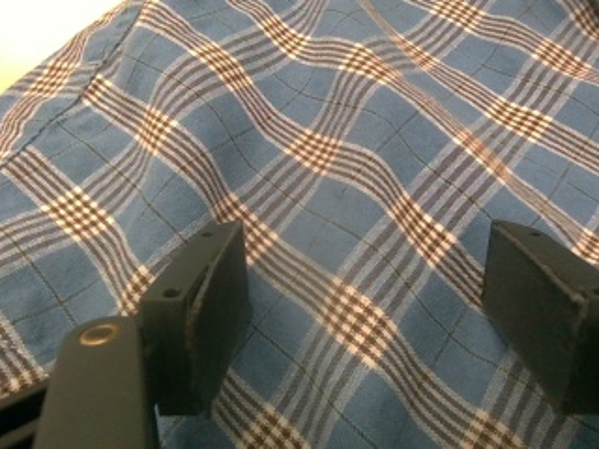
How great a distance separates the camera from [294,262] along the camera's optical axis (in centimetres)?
10.9

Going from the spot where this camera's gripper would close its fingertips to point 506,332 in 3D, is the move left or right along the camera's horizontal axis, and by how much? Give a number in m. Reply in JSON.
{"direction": "right", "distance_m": 0.028}

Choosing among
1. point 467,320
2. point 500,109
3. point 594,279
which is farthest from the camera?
point 500,109

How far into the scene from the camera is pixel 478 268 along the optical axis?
0.345ft

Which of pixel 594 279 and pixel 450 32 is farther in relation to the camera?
pixel 450 32

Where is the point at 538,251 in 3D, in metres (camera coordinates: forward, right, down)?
(0.080, 0.049, 0.006)

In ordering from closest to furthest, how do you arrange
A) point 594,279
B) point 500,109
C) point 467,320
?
point 594,279 < point 467,320 < point 500,109

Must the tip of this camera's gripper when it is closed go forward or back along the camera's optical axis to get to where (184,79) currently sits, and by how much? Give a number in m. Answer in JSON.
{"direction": "forward", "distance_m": 0.042}

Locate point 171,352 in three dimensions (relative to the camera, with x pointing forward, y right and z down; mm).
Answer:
(70, -22, 22)

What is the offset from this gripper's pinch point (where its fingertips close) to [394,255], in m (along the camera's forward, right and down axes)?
(-0.006, 0.007, 0.002)

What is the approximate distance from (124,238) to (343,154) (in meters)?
0.069

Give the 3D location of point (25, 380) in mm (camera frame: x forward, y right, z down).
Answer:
(96, -62, 36)

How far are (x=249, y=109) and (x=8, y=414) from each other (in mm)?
114

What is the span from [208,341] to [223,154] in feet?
0.239

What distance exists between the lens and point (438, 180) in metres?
0.121

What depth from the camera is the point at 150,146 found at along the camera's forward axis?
0.439ft

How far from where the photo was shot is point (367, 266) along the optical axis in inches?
4.04

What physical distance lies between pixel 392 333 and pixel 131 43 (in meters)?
0.151

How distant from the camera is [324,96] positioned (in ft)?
0.503

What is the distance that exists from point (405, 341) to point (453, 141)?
0.072 m

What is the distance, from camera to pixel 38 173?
14.5 cm

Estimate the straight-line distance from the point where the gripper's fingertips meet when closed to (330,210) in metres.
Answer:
0.015

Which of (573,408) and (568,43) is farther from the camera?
(568,43)

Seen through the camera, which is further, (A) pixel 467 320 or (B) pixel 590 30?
(B) pixel 590 30

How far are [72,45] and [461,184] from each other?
0.543 ft

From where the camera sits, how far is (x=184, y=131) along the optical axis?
0.435 feet

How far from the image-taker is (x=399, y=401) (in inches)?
3.48
